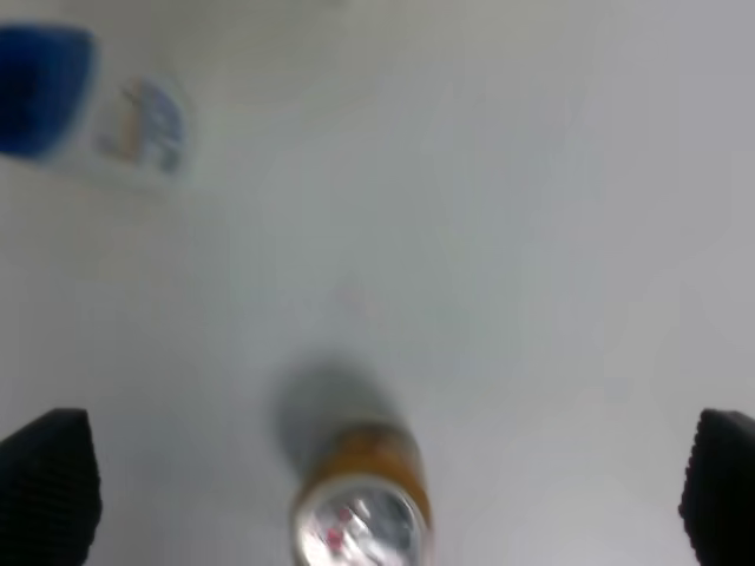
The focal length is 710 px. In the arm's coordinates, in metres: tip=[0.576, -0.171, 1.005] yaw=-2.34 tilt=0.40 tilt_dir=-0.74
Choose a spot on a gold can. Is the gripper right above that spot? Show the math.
Gold can: pixel (360, 507)
Spot straight below the gripper: (389, 348)
Error right in the image ~ -0.013 m
Error up in the image ~ -0.060 m
Image right, in the arm's axes = (cos(yaw), sin(yaw)) = (cos(-2.34), sin(-2.34)) = (-0.696, -0.718)
Image up, in the arm's axes = (-sin(yaw), cos(yaw)) = (0.718, -0.696)
Move = error right * image right + error up * image up = -0.013 * (-0.696, -0.718) + (-0.060) * (0.718, -0.696) = (-0.034, 0.051) m
Target = tip + move = (0.576, -0.171) + (-0.034, 0.051) = (0.542, -0.120) m
Distance to move = sqrt((-0.034)**2 + 0.051**2) = 0.061 m
Lined up (within 0.02 m)? 0.061 >= 0.02, so no
